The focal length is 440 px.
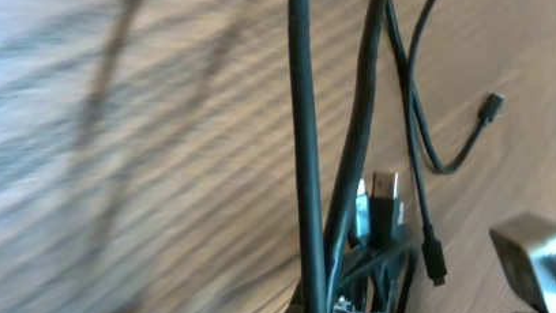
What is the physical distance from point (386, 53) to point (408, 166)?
0.07 meters

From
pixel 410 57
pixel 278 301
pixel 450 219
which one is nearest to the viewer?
pixel 278 301

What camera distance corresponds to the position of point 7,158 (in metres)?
0.11

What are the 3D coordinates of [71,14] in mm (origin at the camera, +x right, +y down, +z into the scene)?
(-53, -37, 122)

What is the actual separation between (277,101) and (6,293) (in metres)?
0.11

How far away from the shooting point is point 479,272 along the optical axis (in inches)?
13.85

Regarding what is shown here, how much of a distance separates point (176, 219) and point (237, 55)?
0.06 metres

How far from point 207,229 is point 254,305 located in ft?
0.13

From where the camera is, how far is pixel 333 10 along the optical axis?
197 millimetres

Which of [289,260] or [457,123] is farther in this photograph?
[457,123]

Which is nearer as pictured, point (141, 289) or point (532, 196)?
point (141, 289)

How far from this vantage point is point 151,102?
139 millimetres

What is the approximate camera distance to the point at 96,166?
12.8 centimetres

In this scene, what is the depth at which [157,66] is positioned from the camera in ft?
0.46

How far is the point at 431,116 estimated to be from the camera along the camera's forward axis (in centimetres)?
27.1

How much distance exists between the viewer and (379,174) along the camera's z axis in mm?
229

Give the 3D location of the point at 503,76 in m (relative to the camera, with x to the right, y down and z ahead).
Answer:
(0.195, -0.069, 0.365)

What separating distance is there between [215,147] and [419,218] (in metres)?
0.16

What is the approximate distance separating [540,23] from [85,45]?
466 mm

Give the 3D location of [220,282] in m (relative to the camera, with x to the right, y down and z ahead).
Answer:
(-0.020, 0.045, 0.160)

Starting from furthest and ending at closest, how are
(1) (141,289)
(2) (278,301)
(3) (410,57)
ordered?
(3) (410,57)
(2) (278,301)
(1) (141,289)

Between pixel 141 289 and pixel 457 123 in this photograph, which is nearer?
pixel 141 289

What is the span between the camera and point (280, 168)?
0.18 meters
